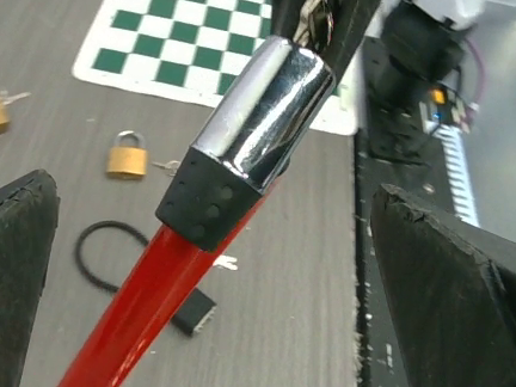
Prompt: How wide does the smaller brass padlock at <127, 157> measure, in metres? Reply in plain English.
Response: Maybe 0.038 m.

Prompt: Please tell me the depth of the smaller brass padlock at <127, 157> as seen from the camera. (in metres) Reply in plain English.
Response: Close to 0.524 m.

